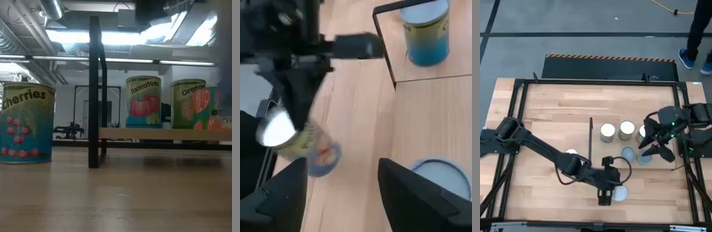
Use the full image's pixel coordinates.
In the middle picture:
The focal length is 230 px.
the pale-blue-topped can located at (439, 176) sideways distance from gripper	Right 109 mm.
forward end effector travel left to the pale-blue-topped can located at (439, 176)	106 mm.
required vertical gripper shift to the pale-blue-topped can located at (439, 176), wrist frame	Down 74 mm.
